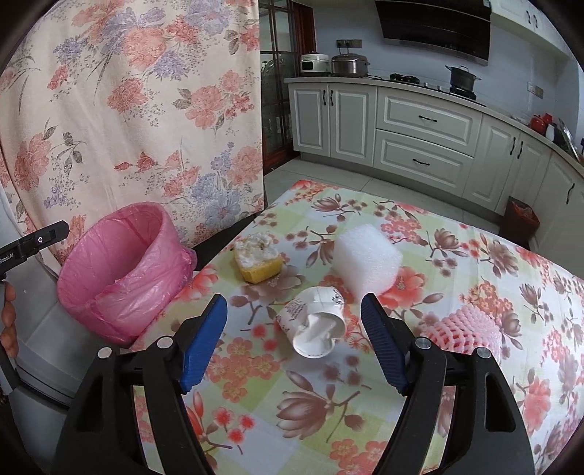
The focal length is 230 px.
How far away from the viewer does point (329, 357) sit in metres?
0.208

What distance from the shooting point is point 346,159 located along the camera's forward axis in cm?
171.2

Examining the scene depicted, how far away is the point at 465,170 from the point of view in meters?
1.135

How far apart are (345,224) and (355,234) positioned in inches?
4.42

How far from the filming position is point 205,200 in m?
0.553

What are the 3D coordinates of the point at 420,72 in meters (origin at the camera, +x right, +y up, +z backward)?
(1.037, 1.380, -1.227)

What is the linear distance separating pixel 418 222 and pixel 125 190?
0.579m

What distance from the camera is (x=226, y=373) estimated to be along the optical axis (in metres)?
0.202

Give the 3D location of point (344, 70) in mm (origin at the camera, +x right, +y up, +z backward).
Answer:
(385, 1298, -1317)

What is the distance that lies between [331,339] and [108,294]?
24.6 centimetres

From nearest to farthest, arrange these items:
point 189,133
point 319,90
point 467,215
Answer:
point 189,133
point 467,215
point 319,90

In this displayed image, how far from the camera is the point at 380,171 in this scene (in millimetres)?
1605

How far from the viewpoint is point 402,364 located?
0.064 meters

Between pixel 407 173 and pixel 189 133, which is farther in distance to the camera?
pixel 407 173

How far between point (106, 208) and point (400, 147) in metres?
1.648

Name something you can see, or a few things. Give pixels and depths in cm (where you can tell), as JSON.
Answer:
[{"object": "crushed white paper cup", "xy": [315, 322], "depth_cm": 19.0}, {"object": "floral tablecloth", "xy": [365, 420], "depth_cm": 15.3}, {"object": "white foam block", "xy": [367, 261], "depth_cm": 22.1}, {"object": "small red bin", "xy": [522, 219]}]

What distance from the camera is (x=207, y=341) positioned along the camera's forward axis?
8.4 centimetres

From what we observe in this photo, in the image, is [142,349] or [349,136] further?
[349,136]
